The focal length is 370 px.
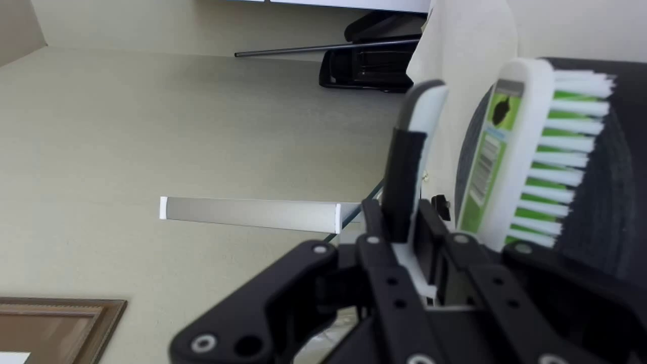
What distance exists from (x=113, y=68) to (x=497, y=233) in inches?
75.91

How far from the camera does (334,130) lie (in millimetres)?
1294

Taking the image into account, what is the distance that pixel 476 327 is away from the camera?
0.089 m

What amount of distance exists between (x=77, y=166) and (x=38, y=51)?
120.9 cm

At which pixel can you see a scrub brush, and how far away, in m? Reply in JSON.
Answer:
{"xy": [515, 156], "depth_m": 0.131}

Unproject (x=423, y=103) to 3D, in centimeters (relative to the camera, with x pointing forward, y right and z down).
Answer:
(13.7, 3.6, -2.9)

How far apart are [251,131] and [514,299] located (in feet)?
4.019

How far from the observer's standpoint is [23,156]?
1.065 meters

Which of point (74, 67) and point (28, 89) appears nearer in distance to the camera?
point (28, 89)

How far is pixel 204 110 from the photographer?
4.477ft

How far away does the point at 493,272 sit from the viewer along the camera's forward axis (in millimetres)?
101

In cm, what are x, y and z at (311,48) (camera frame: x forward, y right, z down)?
(175.7, -7.2, -64.1)

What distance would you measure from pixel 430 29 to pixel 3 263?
0.900 meters

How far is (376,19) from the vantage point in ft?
5.005

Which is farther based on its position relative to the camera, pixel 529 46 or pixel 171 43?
pixel 171 43

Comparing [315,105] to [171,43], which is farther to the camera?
[171,43]

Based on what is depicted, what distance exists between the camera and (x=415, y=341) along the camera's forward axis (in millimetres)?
74

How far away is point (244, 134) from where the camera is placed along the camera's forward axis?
4.059 feet
